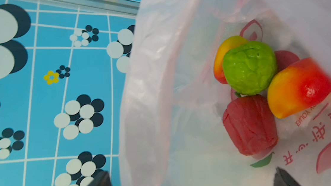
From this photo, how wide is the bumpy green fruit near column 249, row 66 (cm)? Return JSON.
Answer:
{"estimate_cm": 7.0}
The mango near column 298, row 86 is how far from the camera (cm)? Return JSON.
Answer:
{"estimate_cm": 21.7}
